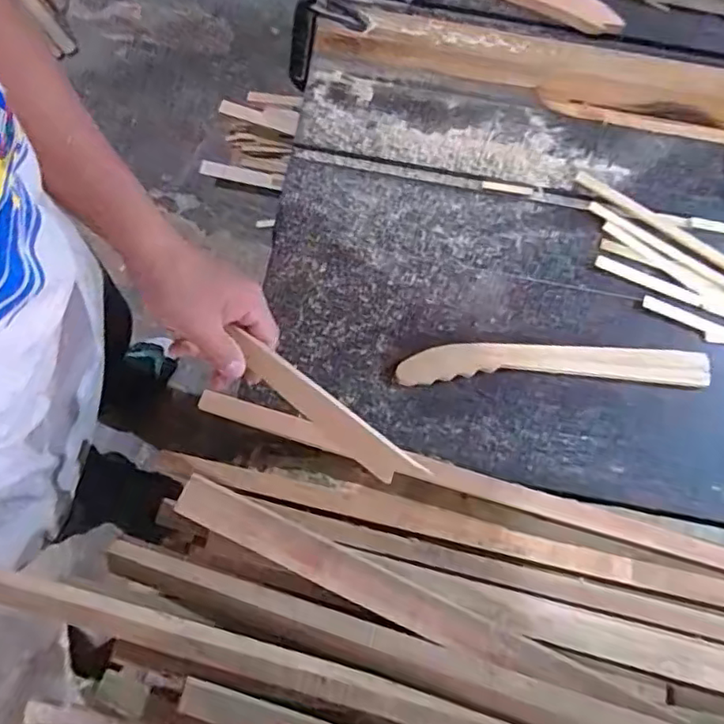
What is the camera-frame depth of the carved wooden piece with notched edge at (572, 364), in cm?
61.7
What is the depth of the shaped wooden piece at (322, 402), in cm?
49.9
